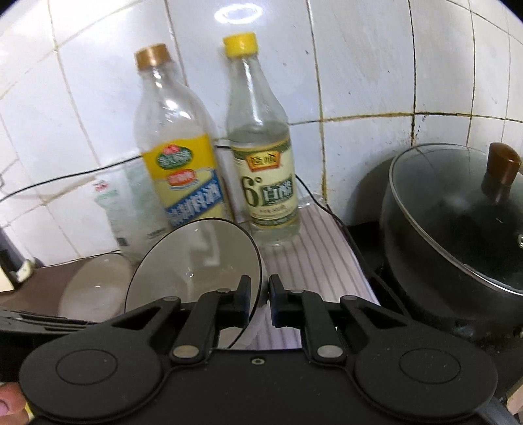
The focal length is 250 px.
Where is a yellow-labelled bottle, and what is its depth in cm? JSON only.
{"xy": [258, 136], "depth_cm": 22.7}
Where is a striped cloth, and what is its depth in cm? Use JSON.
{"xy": [318, 262], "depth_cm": 28.3}
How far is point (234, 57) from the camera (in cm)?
19.2
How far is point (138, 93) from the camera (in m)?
0.233
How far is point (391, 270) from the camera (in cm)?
22.6
